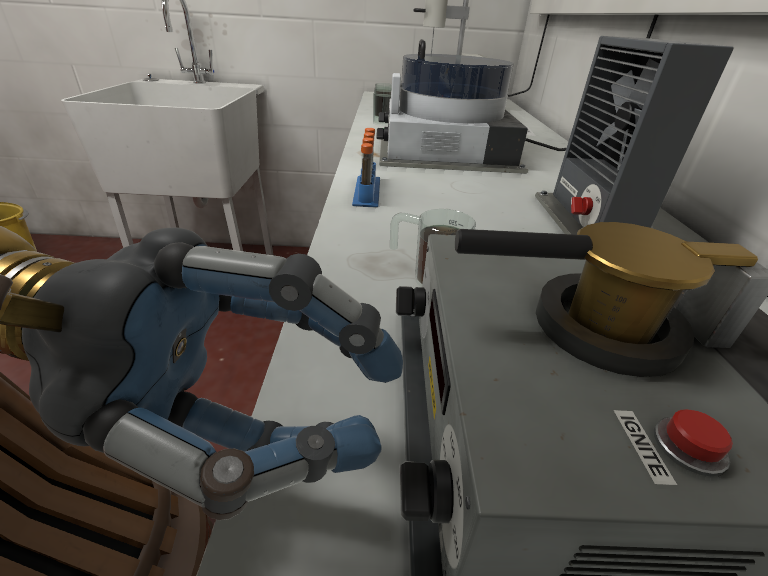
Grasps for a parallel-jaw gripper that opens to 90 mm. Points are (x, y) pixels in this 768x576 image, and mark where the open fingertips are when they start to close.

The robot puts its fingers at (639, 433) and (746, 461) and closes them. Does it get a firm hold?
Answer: Yes

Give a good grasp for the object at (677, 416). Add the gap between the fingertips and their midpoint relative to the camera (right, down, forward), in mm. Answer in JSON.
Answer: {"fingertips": [[643, 414], [746, 482]], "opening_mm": 49, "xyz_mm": [160, 82, 210]}

